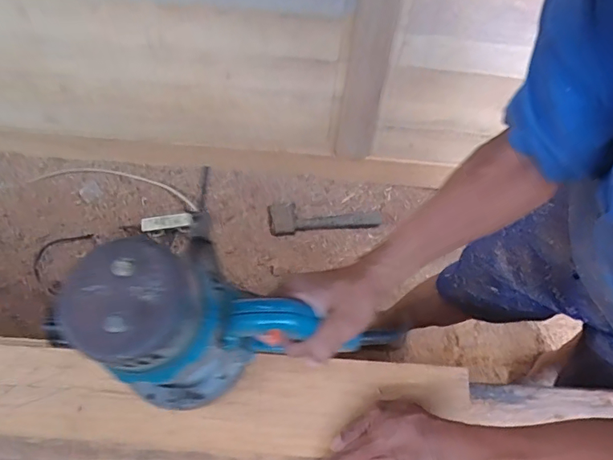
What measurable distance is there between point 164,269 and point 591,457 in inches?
13.75

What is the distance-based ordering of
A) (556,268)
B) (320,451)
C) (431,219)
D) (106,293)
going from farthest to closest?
(556,268)
(320,451)
(431,219)
(106,293)

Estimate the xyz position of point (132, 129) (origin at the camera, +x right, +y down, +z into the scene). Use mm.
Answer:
(-481, -277, 1282)

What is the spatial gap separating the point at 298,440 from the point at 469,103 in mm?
980

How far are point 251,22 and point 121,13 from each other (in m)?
0.286

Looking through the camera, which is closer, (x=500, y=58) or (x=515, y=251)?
(x=515, y=251)

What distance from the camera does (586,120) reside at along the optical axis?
330mm

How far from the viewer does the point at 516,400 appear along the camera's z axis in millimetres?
540

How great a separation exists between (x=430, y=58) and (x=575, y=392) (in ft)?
2.607

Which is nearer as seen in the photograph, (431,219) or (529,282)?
(431,219)

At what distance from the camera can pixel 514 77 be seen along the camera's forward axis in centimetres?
112.4

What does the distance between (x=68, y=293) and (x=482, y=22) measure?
39.31 inches

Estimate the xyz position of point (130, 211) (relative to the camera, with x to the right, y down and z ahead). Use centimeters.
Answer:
(-50.1, -5.4, 133.0)

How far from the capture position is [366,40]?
1087 mm

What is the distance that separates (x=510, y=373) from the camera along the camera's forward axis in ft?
3.756

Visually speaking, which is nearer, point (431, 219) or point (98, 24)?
point (431, 219)

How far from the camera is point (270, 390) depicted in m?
0.521

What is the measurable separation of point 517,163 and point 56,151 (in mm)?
1322

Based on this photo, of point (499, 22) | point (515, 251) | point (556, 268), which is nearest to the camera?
point (556, 268)

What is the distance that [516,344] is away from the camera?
1.206m

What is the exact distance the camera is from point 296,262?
1314 mm

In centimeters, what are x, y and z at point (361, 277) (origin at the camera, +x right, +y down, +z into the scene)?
(5.3, 4.4, 43.7)

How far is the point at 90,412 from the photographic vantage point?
0.521m
